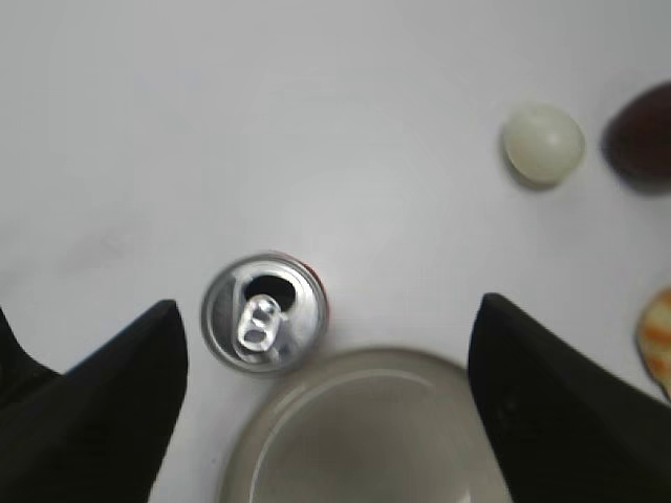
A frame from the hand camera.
Q: How far away from the viewer does the spot at (334, 387) sit? A rough figure will do. Tell me briefly.
A: From the viewpoint of this photo, the spot at (334, 387) is 32 centimeters away.
Q: How far away from the viewer does the spot at (69, 284) sit? A rough figure will do. Tell me briefly.
A: From the viewpoint of this photo, the spot at (69, 284) is 36 centimeters away.
Q: How far away from the viewer does the spot at (555, 424) sit? A rough figure will do. Tell me briefly.
A: From the viewpoint of this photo, the spot at (555, 424) is 8 centimeters away.
Q: How far away from the viewer does the spot at (257, 480) sit? A rough figure will do. Tell me briefly.
A: From the viewpoint of this photo, the spot at (257, 480) is 31 centimeters away.
